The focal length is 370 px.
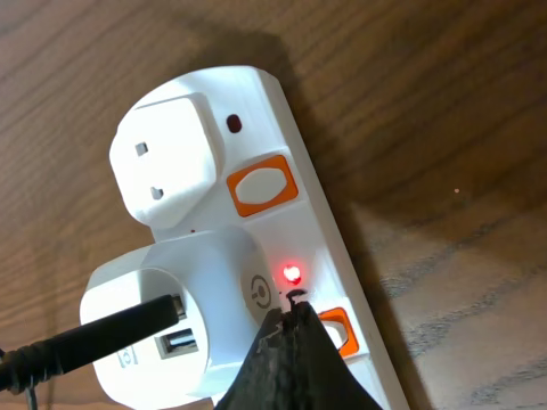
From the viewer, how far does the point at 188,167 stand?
0.428 ft

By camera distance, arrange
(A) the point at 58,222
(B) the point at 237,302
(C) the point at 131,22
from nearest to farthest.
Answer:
(B) the point at 237,302
(C) the point at 131,22
(A) the point at 58,222

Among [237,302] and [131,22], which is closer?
[237,302]

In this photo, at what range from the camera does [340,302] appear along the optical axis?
0.121 meters

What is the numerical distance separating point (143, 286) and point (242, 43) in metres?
0.101

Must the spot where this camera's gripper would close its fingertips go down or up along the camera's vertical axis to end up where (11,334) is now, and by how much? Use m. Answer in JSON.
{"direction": "down", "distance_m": 0.053}

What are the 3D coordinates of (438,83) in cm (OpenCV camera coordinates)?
(5.3, -3.9, 11.8)

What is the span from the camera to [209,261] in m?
0.100

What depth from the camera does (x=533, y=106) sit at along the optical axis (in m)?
0.107

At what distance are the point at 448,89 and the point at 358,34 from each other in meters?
0.036

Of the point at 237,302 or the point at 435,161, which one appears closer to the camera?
the point at 237,302

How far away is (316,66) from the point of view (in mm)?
136

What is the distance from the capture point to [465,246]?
0.390 ft

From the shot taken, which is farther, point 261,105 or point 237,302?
point 261,105

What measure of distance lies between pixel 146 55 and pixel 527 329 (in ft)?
0.607

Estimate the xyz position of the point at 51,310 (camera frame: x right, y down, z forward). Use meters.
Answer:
(-0.135, 0.064, 0.226)

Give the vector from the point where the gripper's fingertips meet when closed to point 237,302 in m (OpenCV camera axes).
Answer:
(-0.010, -0.009, 0.002)

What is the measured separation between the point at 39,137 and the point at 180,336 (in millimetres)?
173

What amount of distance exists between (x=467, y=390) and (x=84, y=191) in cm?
19.7

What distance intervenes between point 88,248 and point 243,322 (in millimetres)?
143

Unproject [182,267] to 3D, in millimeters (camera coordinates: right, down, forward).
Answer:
(-25, 17, 101)

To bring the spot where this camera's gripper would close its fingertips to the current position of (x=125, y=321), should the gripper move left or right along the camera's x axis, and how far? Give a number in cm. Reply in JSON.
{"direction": "left", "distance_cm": 3.5}

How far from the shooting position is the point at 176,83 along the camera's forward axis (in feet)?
0.439

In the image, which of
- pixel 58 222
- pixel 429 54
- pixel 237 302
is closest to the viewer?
pixel 237 302

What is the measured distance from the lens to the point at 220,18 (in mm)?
152

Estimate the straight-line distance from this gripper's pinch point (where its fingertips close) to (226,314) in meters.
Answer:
0.014

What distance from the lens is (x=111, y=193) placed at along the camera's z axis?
7.53 inches
